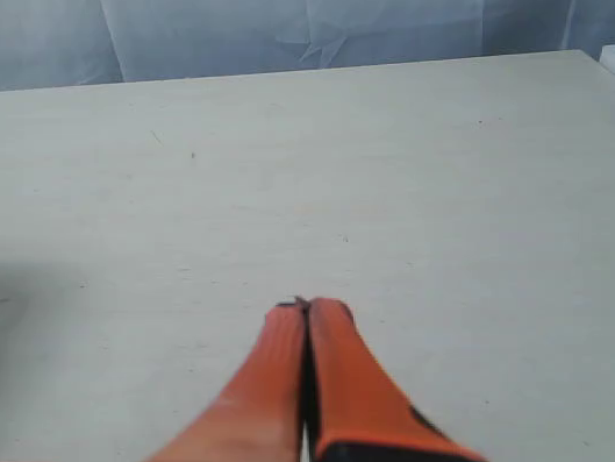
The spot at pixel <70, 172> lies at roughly 49.5 centimetres from the camera.
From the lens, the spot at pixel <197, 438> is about 7.2 centimetres away.
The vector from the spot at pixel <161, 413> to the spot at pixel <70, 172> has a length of 27.0 centimetres.
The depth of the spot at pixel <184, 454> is 6.8 centimetres.
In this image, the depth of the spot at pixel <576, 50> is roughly 65.1 centimetres.
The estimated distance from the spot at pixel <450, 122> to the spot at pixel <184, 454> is 50.2 centimetres.
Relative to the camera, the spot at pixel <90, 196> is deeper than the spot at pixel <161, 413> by 16.0 centimetres.
